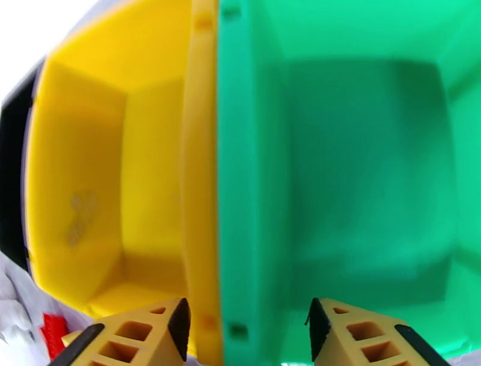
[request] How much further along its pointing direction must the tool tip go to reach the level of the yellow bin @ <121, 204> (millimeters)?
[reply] 83
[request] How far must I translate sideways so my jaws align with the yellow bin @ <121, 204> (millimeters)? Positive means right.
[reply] -92
